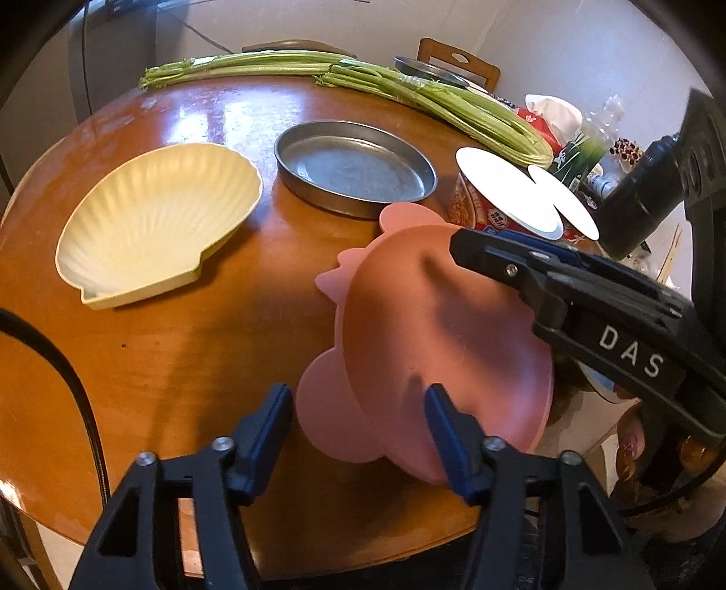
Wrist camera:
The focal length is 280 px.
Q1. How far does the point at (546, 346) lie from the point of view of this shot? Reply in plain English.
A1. I'd say 5.7 inches.

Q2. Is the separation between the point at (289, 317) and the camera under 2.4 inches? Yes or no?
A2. No.

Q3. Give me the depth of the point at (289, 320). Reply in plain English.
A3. Roughly 5.8 inches from the viewpoint.

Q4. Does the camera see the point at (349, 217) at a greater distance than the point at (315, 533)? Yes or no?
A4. Yes.

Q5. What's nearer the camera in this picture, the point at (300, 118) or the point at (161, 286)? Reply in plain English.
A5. The point at (161, 286), I think.

